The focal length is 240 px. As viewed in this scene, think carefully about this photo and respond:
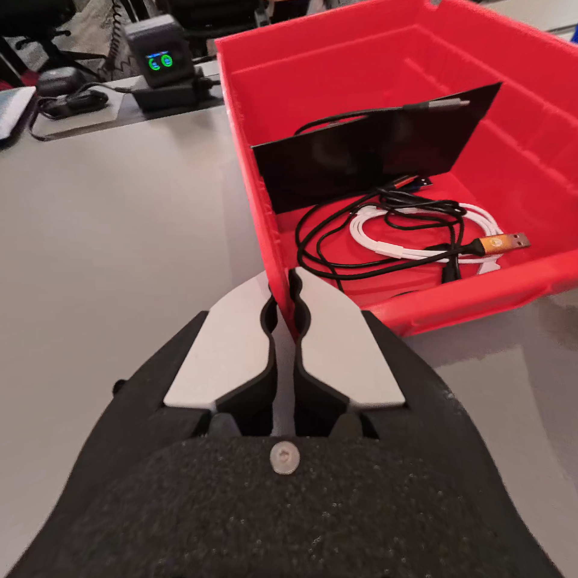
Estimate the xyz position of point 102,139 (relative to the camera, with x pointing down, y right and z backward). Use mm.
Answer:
(-225, -282, -366)

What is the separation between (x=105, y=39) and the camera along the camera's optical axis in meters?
2.565

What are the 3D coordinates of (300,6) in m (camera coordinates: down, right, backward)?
(-1.672, 0.069, -1.436)

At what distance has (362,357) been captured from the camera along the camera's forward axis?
2.96 inches

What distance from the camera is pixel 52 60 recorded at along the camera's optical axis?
196.5cm

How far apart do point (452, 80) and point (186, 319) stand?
0.321m

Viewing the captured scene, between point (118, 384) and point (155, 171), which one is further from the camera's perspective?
point (155, 171)

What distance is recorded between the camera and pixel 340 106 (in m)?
0.287

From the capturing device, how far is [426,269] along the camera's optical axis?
201mm

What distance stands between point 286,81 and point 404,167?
157 millimetres

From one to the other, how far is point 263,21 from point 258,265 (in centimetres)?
174.5

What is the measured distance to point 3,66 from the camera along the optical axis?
21.91 inches

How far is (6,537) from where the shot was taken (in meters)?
0.150

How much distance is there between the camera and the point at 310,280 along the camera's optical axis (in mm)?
112

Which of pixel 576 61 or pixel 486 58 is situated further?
pixel 486 58

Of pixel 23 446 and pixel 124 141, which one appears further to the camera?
pixel 124 141

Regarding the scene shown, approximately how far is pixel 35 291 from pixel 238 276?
0.205 meters

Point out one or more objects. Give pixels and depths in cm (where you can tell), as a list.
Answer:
- black divider (359, 159): 20.8 cm
- smooth grey worktop (109, 219): 28.0 cm
- lit green display (159, 61): 34.7 cm
- coiled white cable (422, 231)
- red bin (391, 62): 26.4 cm
